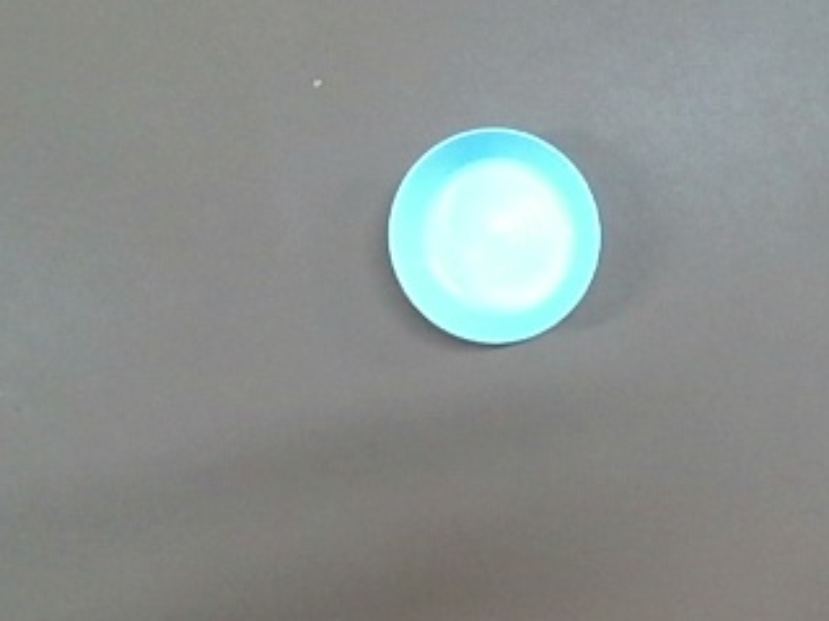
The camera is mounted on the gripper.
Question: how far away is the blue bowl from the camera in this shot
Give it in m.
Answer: 0.602

